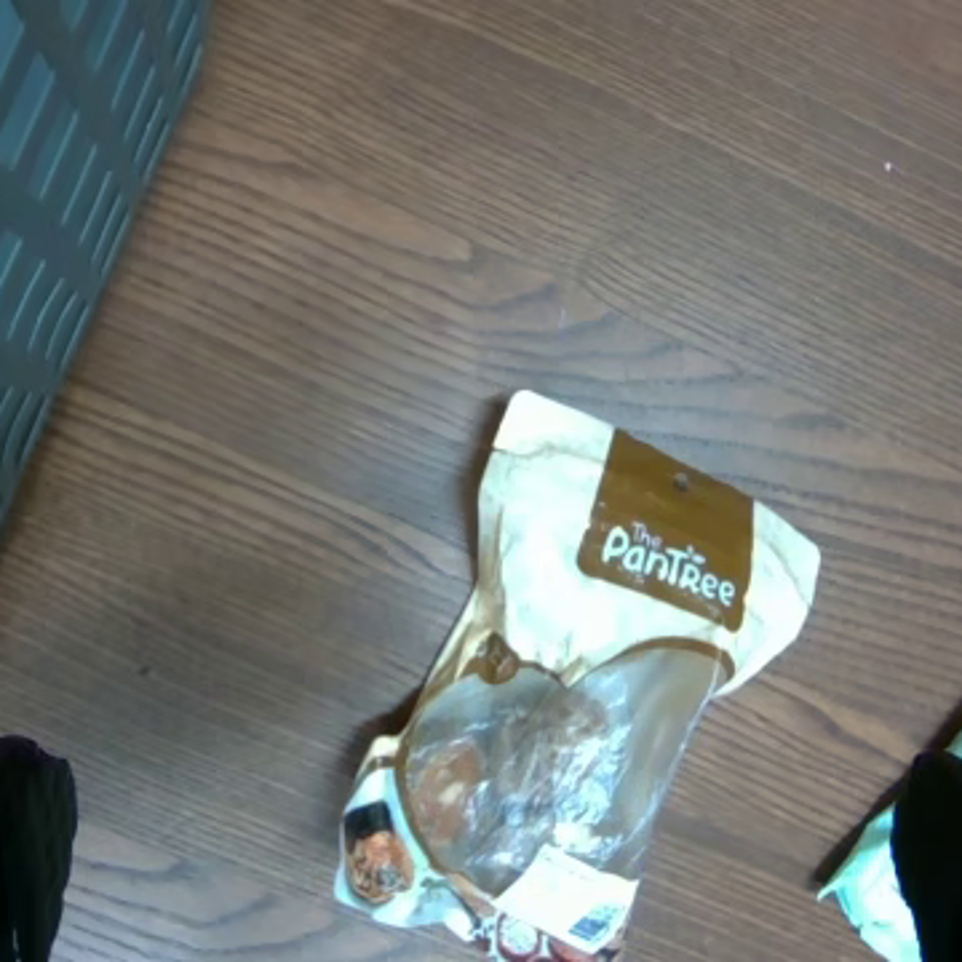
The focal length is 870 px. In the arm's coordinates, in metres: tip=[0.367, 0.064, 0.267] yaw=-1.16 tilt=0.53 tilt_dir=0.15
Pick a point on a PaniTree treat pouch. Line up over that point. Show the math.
PaniTree treat pouch: pixel (648, 575)
Going straight down, the gripper lands at: (377, 595)
Offset right in the image ≈ 0.100 m
Offset up in the image ≈ 0.012 m
Image right, in the arm's axes = (cos(yaw), sin(yaw)) = (cos(-1.16), sin(-1.16)) = (0.399, -0.917)
Image up, in the arm's axes = (-sin(yaw), cos(yaw)) = (0.917, 0.399)
Move = offset right · image right + offset up · image up = 0.100 · (0.399, -0.917) + 0.012 · (0.917, 0.399) = (0.051, -0.087) m
Goal = tip + move = (0.367, 0.064) + (0.051, -0.087) = (0.418, -0.023) m
Length of the move = √(0.051² + (-0.087)²) = 0.101 m
Lined up before the move (within 0.02 m)? 0.101 ≥ 0.02, so no
